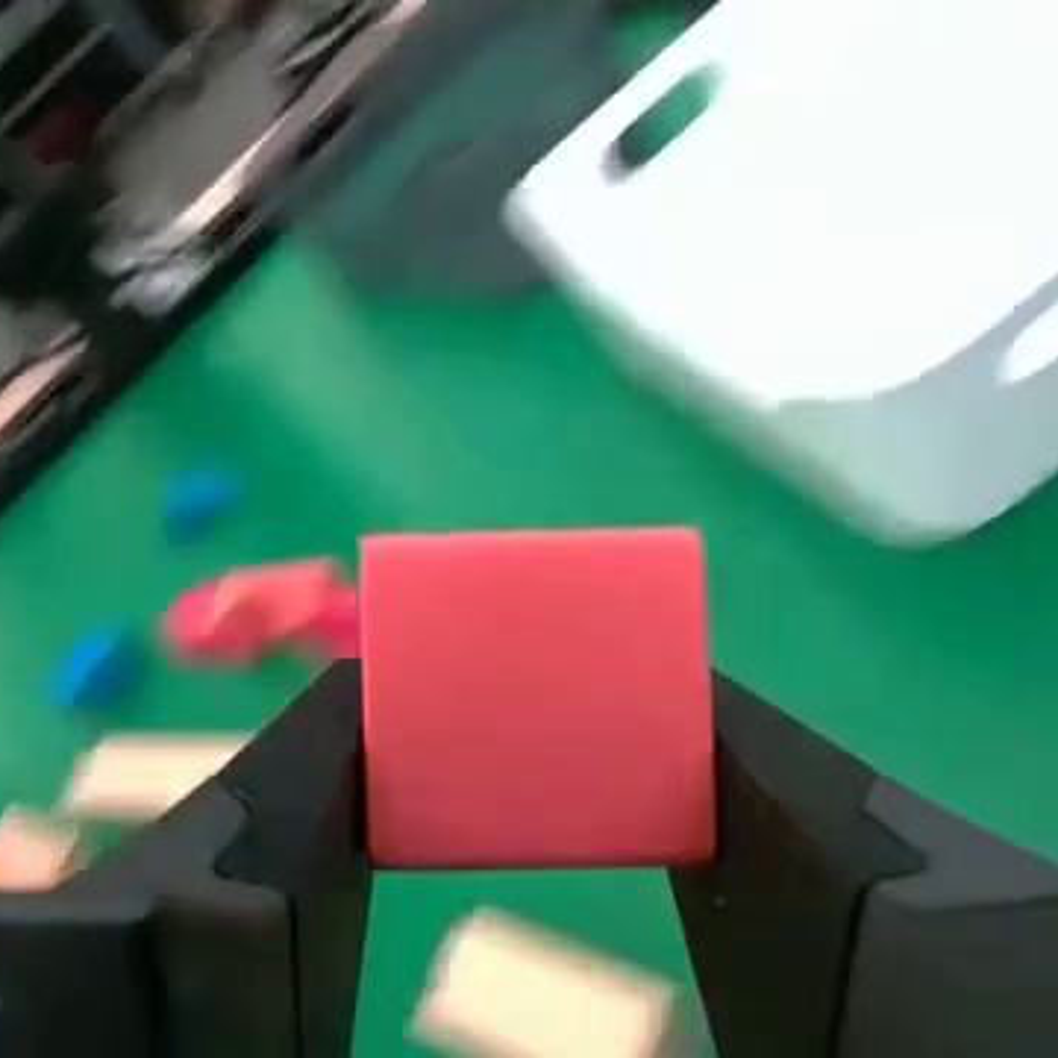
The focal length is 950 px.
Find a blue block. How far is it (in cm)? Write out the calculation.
Position in the image: (98, 677)
Endpoints: (60, 670), (142, 670)
Size in pixels = 142 - 60 = 82 px
Actual size ≈ 3.8 cm
Distance from the camera = focal length × actual size / size in pixels = 950 × 3.8 / 82 = 44.0 cm
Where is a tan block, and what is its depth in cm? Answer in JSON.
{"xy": [530, 997], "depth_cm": 23.1}
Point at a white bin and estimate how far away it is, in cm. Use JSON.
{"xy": [953, 230], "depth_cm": 33.1}
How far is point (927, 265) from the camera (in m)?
0.332
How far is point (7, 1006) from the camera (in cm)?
3.6
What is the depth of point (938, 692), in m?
0.254
